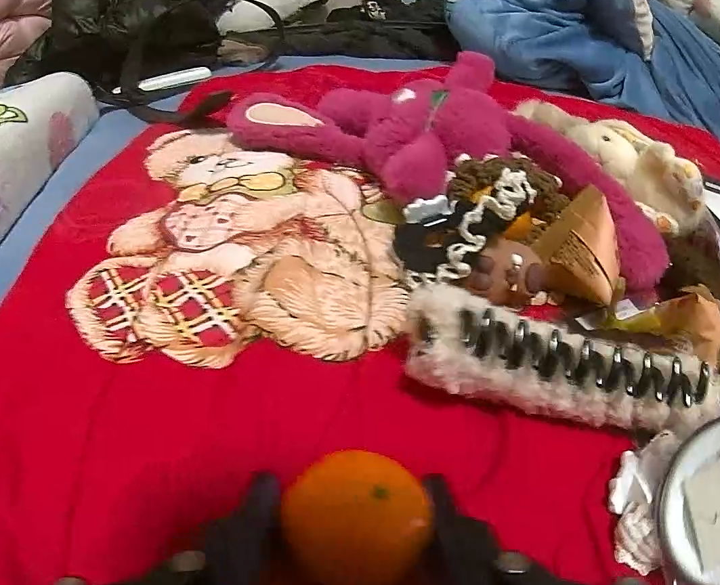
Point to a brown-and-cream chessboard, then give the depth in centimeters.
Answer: I can't tell, because I don't see any brown-and-cream chessboard.
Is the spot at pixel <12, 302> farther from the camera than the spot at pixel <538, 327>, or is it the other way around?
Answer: The spot at pixel <12, 302>.
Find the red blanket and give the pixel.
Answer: <211, 439>
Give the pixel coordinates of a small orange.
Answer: <355, 520>
